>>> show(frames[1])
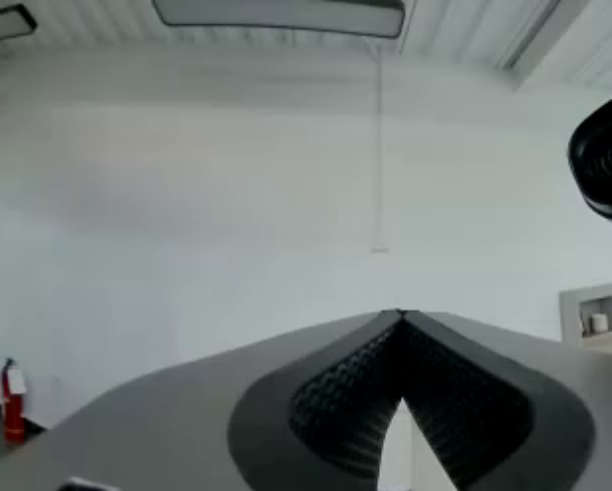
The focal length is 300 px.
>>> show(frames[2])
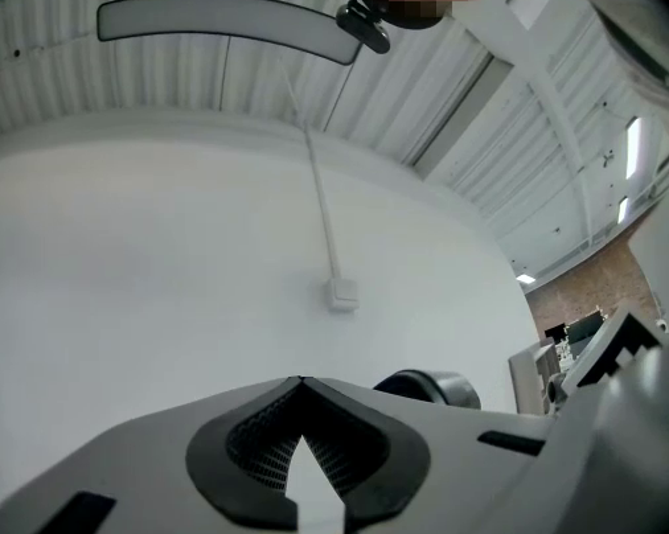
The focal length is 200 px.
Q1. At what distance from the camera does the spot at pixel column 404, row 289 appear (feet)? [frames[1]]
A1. 4.7

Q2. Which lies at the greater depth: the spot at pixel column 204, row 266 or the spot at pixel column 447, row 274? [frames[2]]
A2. spot at pixel column 447, row 274

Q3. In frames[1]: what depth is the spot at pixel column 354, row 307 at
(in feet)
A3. 4.7

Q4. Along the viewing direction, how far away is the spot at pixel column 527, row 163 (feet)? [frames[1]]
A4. 4.6

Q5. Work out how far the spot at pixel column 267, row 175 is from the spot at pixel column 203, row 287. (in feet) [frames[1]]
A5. 2.1

